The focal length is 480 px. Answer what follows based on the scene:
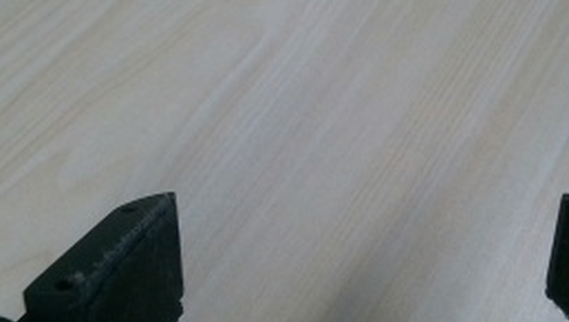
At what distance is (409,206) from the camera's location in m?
0.167

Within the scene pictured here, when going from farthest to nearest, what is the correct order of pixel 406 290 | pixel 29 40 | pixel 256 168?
pixel 29 40 → pixel 256 168 → pixel 406 290

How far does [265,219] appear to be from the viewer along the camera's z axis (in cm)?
16.7

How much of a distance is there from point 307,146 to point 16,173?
10.4 centimetres

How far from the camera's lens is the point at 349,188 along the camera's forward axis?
17.1cm

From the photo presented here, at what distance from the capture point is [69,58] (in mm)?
198

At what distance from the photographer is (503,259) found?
0.519ft

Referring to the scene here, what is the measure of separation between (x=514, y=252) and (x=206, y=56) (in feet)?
0.453

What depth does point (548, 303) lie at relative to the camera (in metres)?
0.151

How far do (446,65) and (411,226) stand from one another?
7.1 cm

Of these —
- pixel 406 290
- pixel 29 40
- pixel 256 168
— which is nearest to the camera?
pixel 406 290

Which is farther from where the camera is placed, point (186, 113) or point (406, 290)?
point (186, 113)

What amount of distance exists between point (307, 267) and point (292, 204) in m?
0.023

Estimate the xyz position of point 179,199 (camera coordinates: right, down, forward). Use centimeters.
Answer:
(-3.6, 1.4, 17.2)

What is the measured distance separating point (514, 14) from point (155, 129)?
0.157m

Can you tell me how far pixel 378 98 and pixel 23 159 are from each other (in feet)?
0.435

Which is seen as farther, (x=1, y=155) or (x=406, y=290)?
(x=1, y=155)

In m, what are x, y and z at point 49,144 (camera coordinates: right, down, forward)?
(-0.085, -0.006, 0.182)

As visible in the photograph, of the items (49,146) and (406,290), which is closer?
(406,290)

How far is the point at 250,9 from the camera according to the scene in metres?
0.206

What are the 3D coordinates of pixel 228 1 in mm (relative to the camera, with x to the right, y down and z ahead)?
(-23, -67, 208)

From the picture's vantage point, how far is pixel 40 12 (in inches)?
8.18

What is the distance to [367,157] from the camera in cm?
17.6
